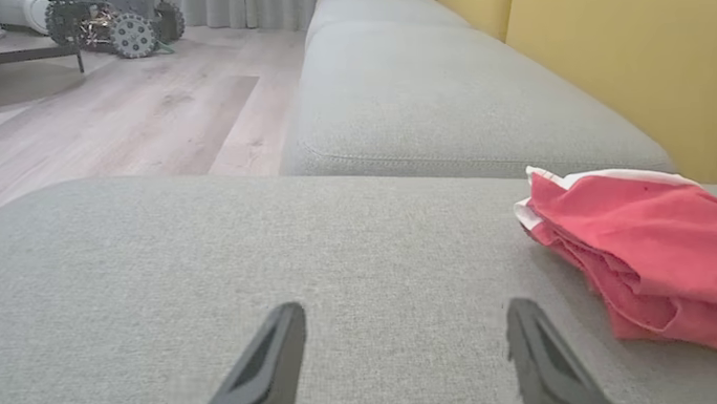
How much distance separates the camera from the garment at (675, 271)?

Maybe 0.247 m.

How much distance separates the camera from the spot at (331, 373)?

Maybe 0.252 m.

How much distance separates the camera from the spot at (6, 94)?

Maybe 2.016 m.

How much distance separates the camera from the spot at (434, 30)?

Maybe 1.406 m.

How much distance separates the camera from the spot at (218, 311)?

Maybe 0.296 m.

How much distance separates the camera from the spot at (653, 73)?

Maybe 0.837 m.

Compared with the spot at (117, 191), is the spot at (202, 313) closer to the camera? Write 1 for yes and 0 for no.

1

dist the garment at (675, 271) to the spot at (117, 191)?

Just about 0.429 m.

